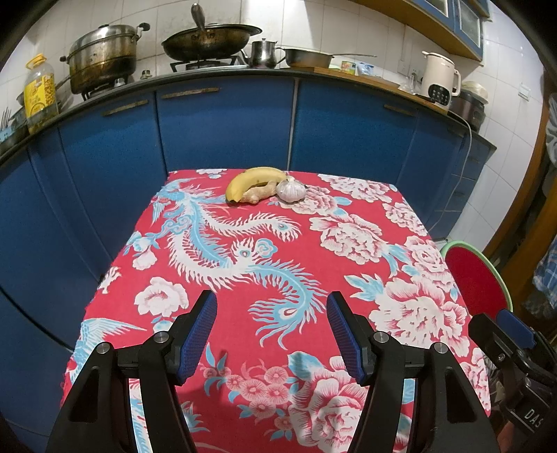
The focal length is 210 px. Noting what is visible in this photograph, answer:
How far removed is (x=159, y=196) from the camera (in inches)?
15.68

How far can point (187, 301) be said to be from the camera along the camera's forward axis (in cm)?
23.5

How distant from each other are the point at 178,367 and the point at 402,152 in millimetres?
876

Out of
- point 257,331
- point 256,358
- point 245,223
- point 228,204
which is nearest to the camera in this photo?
point 256,358

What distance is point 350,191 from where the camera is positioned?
1.477ft

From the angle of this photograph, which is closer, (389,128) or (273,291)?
(273,291)

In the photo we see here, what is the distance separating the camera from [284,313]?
23.4 cm

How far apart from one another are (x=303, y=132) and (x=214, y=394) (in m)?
0.64

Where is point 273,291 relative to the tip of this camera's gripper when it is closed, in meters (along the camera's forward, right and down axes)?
(0.125, 0.000, 0.030)

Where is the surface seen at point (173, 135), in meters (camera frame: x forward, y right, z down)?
(0.502, -0.278, -0.285)

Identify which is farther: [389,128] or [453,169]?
[453,169]

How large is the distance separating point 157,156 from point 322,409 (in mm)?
669

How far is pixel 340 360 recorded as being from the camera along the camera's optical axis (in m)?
0.19

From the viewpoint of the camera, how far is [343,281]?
0.27 m

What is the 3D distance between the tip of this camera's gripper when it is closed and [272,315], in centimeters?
11.4

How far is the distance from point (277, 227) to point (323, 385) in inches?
9.50

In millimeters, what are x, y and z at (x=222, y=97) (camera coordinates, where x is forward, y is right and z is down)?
(463, -133, -368)

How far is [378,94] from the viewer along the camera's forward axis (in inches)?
19.68

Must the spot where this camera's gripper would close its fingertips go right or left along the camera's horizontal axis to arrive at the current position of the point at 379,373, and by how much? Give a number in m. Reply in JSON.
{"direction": "right", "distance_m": 0.036}

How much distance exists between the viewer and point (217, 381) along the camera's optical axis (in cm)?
17.1

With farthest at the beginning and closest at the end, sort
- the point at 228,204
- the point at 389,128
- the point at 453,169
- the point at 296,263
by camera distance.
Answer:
the point at 453,169
the point at 389,128
the point at 228,204
the point at 296,263

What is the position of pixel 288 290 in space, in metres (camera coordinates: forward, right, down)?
(0.259, 0.017, 0.063)

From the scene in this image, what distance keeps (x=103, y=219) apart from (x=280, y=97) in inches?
28.58

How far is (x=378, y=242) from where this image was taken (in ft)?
1.09

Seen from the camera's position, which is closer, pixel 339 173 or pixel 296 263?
pixel 296 263

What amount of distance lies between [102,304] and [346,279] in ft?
1.10

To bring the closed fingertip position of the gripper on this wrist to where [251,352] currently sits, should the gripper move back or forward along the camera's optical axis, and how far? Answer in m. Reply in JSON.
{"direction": "forward", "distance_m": 0.067}
